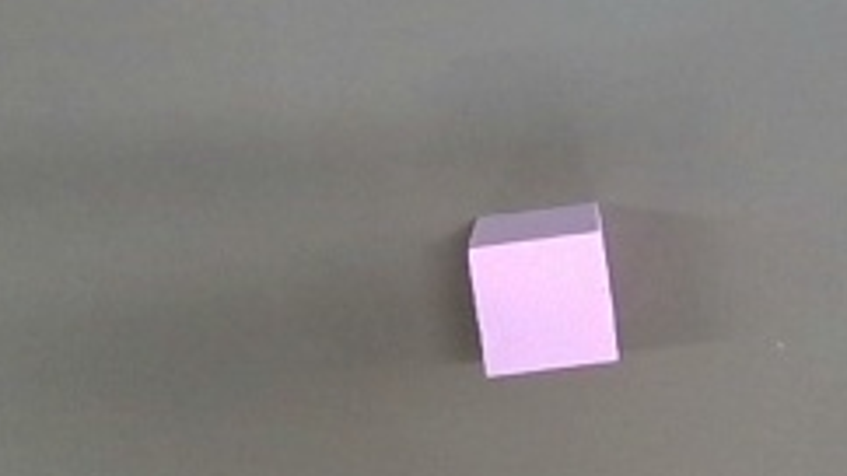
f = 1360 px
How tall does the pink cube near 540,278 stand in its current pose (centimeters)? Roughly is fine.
6cm
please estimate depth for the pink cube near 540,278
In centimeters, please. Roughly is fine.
60cm
